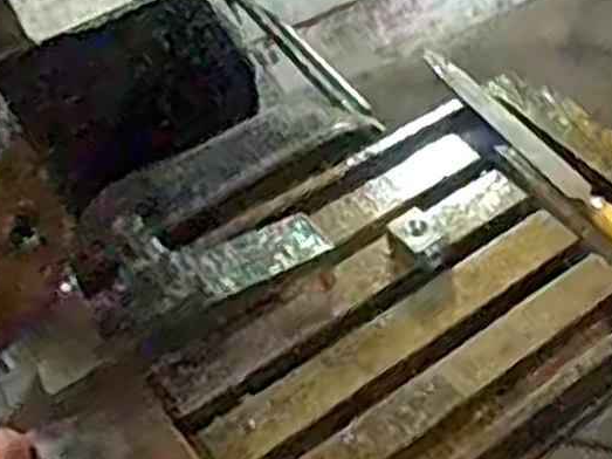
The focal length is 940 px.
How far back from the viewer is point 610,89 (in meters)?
2.164

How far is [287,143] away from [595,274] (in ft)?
0.763

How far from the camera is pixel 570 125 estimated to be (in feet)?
2.144

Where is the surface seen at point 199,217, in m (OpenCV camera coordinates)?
(-0.063, -0.008, 0.630)

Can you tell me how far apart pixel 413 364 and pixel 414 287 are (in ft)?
0.176

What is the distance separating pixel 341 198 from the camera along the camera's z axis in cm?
65.7

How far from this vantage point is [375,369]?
1.797ft

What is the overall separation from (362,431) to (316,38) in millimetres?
1545

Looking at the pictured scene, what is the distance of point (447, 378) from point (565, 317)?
7.9cm

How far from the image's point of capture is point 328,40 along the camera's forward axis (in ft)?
6.566

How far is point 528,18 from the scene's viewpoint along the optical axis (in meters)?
2.181

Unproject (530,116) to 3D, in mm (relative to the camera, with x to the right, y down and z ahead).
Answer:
(161, -82, 666)

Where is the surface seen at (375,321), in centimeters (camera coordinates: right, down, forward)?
(4.2, 5.5, 57.2)

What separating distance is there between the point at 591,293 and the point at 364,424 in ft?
0.501

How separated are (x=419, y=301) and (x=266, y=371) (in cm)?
9.6

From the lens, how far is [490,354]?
1.785 feet

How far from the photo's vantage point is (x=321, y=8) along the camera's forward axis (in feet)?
6.383

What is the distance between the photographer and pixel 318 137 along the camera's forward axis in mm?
667
